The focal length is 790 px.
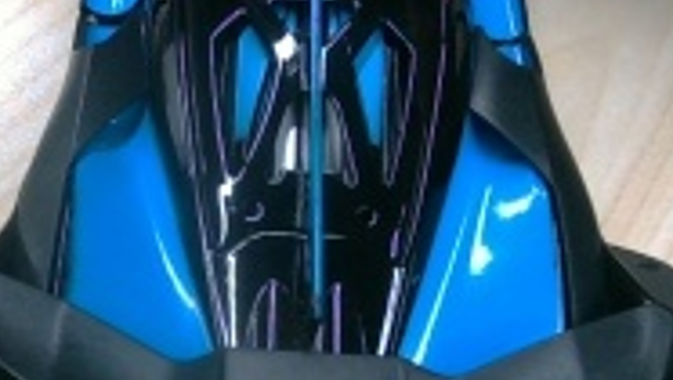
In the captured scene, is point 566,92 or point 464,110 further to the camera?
point 566,92

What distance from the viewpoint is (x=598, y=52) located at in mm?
148

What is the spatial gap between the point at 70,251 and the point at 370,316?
29 millimetres

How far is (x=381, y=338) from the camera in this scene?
73 mm

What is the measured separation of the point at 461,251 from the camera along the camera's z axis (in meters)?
0.079

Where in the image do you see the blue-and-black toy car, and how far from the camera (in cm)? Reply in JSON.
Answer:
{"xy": [316, 99], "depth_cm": 8.3}

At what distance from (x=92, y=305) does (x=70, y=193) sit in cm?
1.3

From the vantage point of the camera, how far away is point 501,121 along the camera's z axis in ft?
0.289

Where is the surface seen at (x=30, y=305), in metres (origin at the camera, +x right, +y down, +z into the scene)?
(-0.027, 0.010, 0.066)

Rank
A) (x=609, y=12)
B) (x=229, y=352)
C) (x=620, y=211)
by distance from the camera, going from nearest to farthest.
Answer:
(x=229, y=352), (x=620, y=211), (x=609, y=12)

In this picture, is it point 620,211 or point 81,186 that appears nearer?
point 81,186

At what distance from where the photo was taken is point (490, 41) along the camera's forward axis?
0.098 metres

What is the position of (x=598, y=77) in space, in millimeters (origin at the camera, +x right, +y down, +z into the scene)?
(44, -19, 145)

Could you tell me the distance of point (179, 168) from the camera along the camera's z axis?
0.080 metres

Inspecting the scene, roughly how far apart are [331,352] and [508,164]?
0.093 ft

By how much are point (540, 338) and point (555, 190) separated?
0.016 meters

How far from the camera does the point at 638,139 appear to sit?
0.452 ft

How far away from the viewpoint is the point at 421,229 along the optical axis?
8.0 cm
